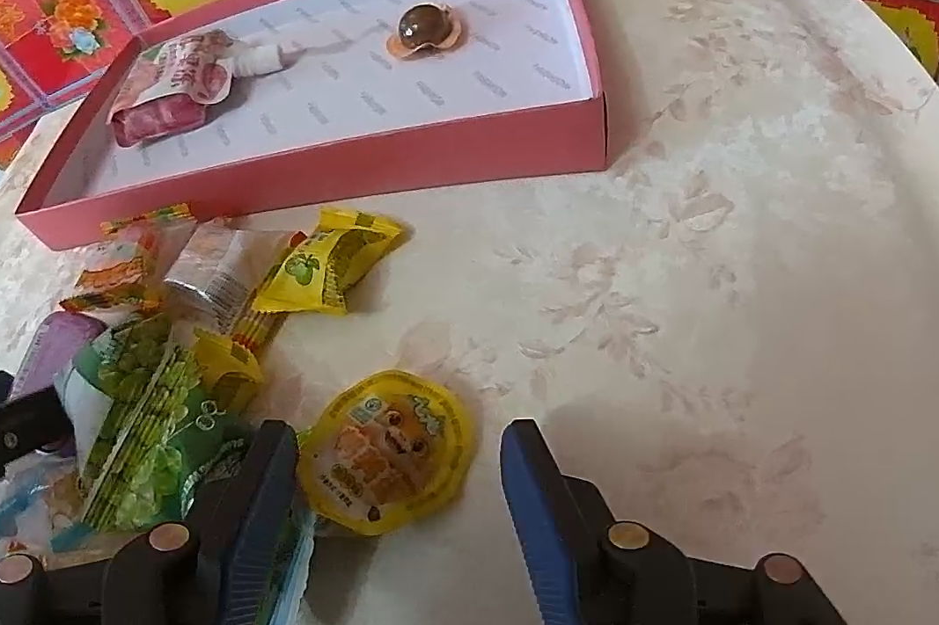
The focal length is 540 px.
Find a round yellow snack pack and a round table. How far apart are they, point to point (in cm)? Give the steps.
Round yellow snack pack: at (394, 452), depth: about 12.4 cm
Round table: at (795, 276), depth: about 13.1 cm
Gap in the image plane: about 12.7 cm
Depth gap = 13.1 - 12.4 = 0.7 cm
Total distance = sqrt(gap in the image plane^2 + depth gap^2) = sqrt(12.7^2 + 0.7^2) = 12.7 cm
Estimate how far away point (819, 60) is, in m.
0.17
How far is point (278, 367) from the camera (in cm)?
16.9
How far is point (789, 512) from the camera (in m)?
0.10
